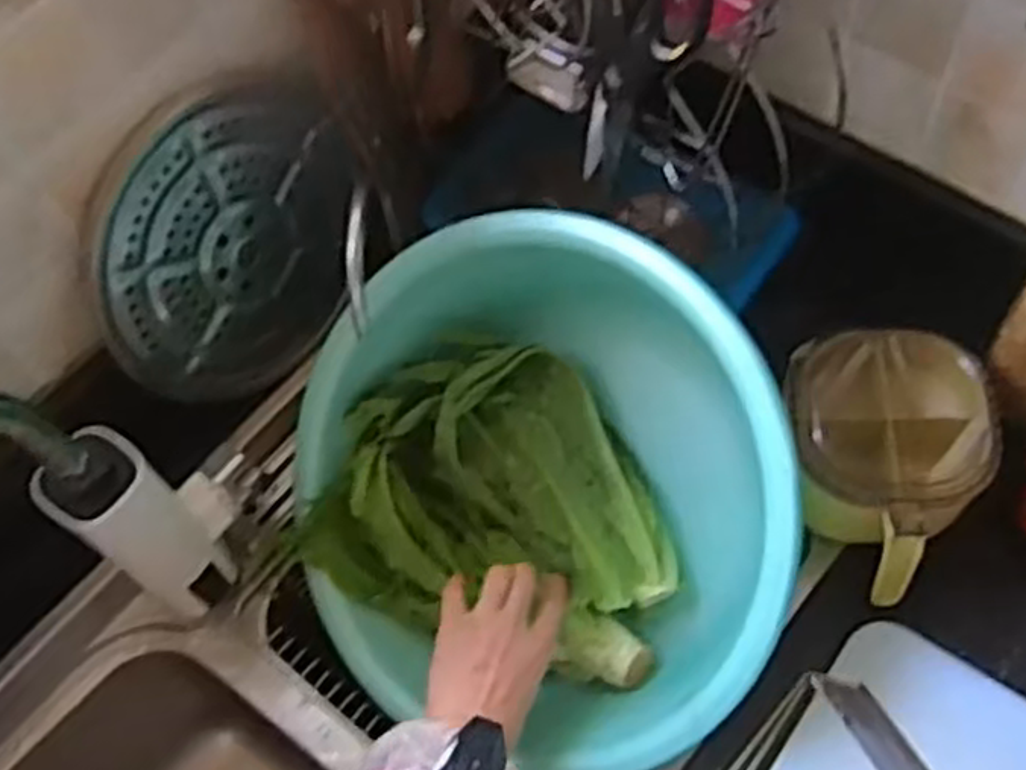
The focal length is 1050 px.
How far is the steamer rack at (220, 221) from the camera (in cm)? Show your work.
Opposite edges: (233, 81), (233, 401)
Real span ≈ 22.7 cm
Span in pixels = 401 − 81 = 320 px
Depth = focal length × real span / span in pixels = 1050 × 22.7 / 320 = 74.5 cm
